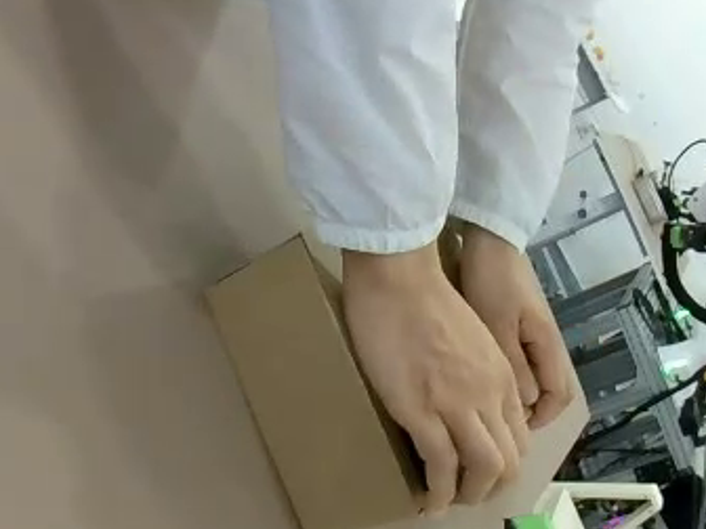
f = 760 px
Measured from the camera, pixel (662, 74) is 3.7 meters away.
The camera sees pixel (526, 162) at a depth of 0.6 meters.
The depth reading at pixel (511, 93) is 0.6 meters.
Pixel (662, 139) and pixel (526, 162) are 3.6 meters apart.
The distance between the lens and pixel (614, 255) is 3.8 meters.
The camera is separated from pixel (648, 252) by 2.3 meters.
